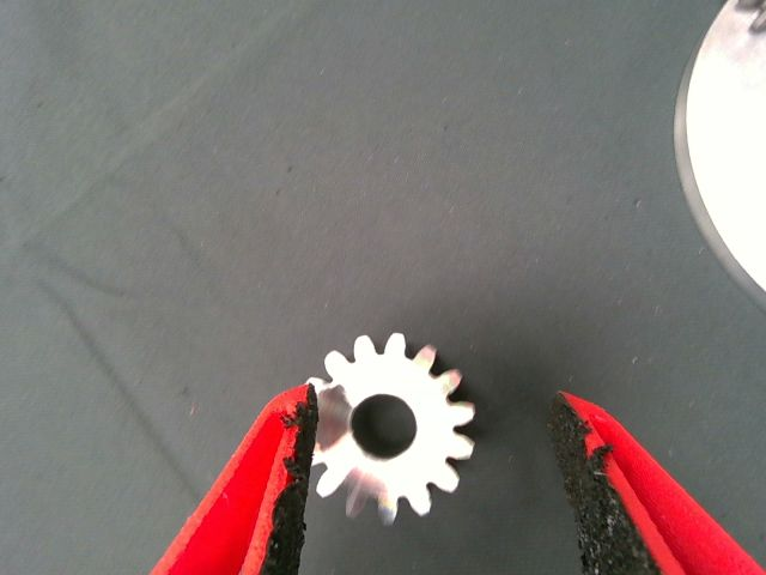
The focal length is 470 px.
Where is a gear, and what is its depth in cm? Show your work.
Location: (389, 371)
Edges: (391, 336), (396, 512)
Size in pixels = √((396 − 391)² + (512 − 336)²) = 176 px
Actual size ≈ 4.4 cm
Depth = focal length × actual size ÷ size in pixels = 470 × 4.4 ÷ 176 = 11.8 cm
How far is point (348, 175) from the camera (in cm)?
14.4
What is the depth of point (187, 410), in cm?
13.8
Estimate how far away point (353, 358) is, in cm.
13.3
